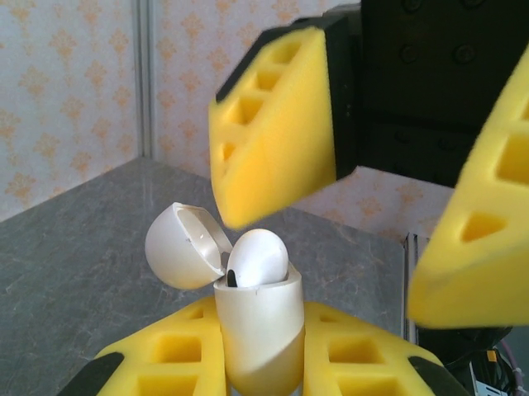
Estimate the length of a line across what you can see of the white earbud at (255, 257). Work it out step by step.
Real size ~ 1.5 cm
Endpoints: (228, 262), (287, 252)
Size in the image = sqrt((287 - 228)**2 + (262 - 252)**2) = 60 px
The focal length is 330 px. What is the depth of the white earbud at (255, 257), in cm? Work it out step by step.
Depth = focal length * real size / size in the image = 330 * 1.5 / 60 = 8.2 cm
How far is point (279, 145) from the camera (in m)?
0.094
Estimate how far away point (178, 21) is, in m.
0.742
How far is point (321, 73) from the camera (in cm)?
10.3
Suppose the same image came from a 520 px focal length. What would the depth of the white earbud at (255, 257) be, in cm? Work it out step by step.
Depth = focal length * real size / size in the image = 520 * 1.5 / 60 = 13.0 cm
